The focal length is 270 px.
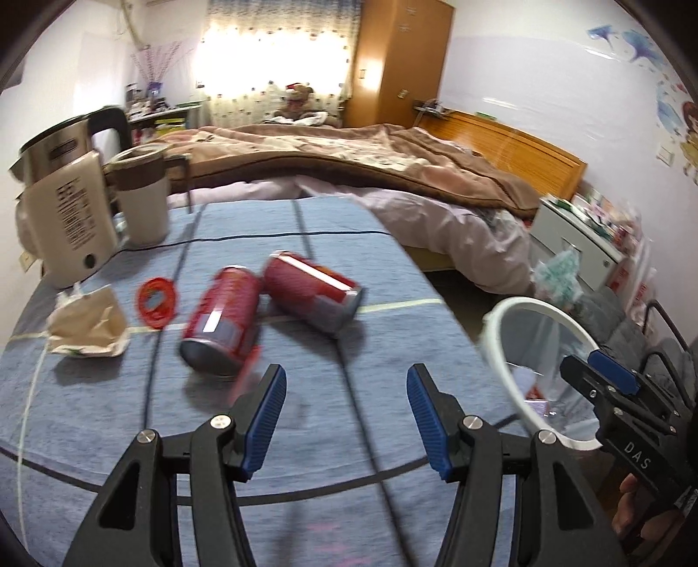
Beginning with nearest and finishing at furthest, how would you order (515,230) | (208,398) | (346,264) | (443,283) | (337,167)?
(208,398)
(346,264)
(337,167)
(515,230)
(443,283)

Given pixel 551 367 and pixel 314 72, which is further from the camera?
pixel 314 72

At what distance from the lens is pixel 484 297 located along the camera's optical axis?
3.829ft

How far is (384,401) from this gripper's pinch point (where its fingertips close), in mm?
83

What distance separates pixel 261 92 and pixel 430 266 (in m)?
2.406

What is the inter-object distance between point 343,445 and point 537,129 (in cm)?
178.9

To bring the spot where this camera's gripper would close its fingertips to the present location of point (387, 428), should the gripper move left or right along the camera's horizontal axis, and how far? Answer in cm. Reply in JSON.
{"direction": "right", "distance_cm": 3.1}

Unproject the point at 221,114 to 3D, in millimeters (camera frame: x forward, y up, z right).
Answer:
(1875, 1741, -1159)

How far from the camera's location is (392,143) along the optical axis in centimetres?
152.9

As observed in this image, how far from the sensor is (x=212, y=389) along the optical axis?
17.7 centimetres

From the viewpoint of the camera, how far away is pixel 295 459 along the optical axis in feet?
0.495

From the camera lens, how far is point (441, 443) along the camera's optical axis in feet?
0.228

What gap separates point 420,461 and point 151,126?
8.835ft

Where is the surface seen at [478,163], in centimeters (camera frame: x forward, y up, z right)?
(116.0, 72.0, 70.4)

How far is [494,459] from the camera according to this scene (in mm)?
55

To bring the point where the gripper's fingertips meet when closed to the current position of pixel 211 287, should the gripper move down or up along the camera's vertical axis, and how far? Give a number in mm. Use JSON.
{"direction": "up", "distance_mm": 45}

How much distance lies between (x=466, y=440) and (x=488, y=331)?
0.237 meters

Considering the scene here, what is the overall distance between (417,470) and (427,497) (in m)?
0.022

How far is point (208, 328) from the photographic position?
6.43 inches

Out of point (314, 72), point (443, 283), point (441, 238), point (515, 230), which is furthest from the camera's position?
point (314, 72)

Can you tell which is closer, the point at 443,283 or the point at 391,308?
the point at 391,308

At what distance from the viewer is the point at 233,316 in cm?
17.9

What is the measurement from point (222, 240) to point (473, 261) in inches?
29.97

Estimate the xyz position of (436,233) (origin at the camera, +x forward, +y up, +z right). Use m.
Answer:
(0.713, 0.188, 0.258)

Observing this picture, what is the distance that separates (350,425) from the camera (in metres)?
0.176

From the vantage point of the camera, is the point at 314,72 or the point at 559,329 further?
the point at 314,72

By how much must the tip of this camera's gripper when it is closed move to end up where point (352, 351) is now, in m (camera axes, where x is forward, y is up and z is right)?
(0.095, -0.009, 0.007)
